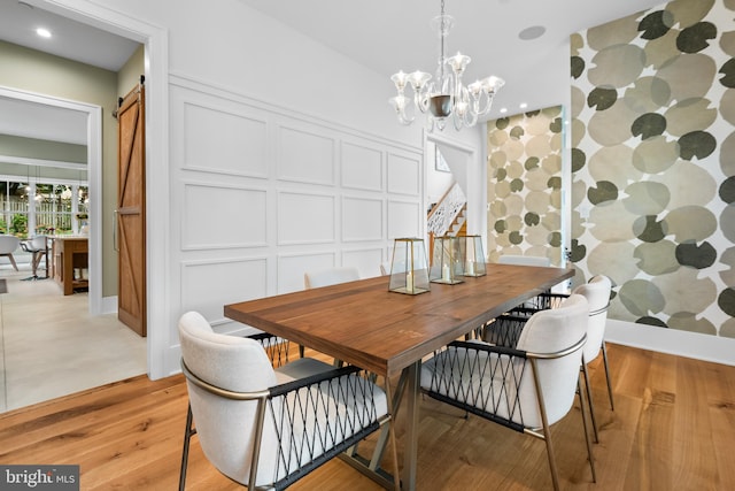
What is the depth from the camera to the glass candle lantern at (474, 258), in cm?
216.4
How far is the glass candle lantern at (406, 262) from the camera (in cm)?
164.5
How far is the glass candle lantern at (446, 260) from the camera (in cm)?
194.8
